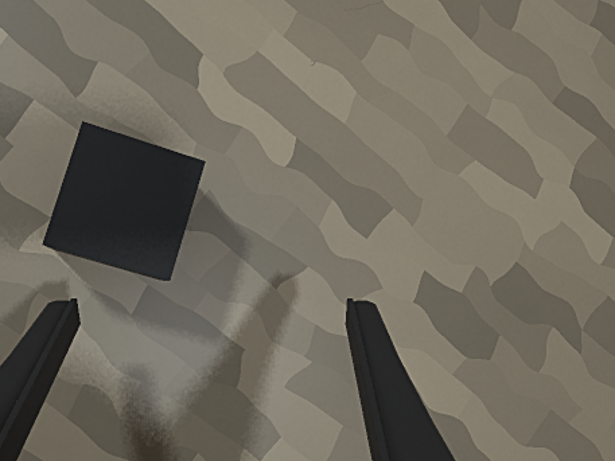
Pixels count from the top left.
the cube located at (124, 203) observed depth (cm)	12.0
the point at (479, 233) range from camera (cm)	16.9
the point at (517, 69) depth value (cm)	17.5
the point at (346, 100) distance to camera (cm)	16.1
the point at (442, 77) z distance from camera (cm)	16.9
